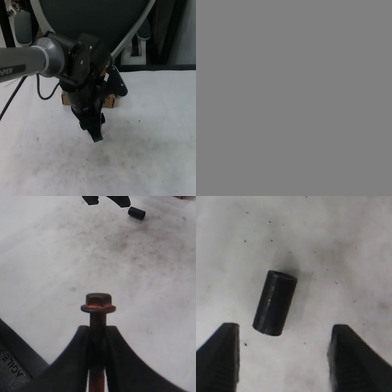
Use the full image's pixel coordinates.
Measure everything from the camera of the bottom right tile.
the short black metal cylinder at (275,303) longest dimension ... 36mm
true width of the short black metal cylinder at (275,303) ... 18mm
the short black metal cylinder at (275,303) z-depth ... 173mm
